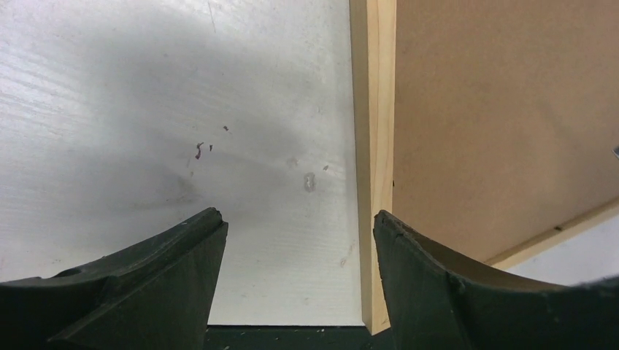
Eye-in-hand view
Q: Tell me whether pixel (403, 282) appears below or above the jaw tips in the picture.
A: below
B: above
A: A
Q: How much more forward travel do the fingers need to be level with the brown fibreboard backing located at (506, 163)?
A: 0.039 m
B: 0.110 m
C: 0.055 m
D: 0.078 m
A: D
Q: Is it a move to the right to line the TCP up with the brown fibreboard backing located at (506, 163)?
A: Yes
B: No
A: A
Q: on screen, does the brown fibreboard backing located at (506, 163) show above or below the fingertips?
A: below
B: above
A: B
